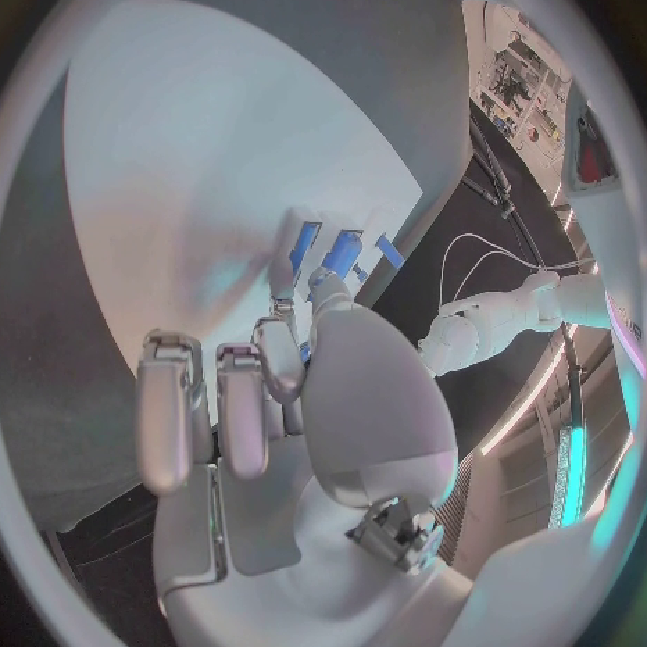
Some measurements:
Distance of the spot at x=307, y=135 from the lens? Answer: 7.9 cm
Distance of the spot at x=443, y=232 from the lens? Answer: 57.8 cm
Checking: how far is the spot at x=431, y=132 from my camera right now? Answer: 15.5 cm
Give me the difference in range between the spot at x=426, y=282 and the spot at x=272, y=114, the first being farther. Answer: 59.3 cm
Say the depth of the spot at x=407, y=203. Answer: 24.5 cm
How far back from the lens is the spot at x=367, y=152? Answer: 11.7 cm
